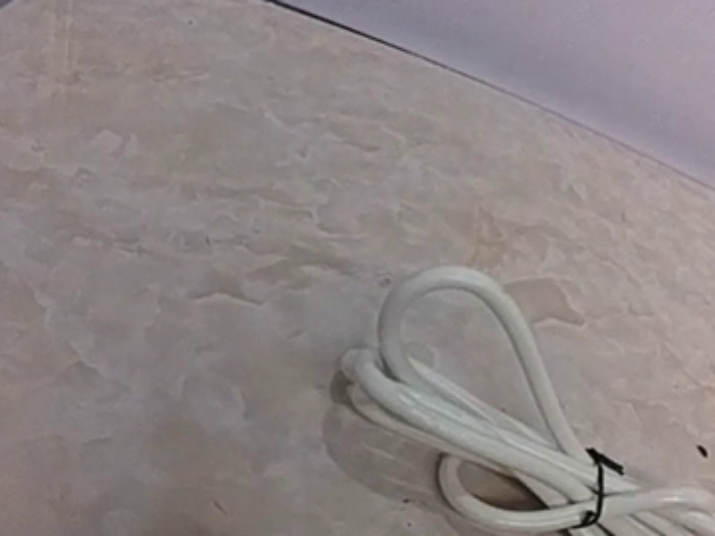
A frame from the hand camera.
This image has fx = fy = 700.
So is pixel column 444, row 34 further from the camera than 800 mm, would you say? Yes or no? No
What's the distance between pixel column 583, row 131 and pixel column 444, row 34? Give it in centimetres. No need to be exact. 12 cm
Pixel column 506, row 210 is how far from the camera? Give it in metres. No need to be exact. 0.36 m
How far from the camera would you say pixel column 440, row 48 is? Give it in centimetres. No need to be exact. 49 cm
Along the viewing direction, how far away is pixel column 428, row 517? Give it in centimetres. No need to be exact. 22 cm
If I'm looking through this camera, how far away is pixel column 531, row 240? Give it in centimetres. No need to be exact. 35 cm
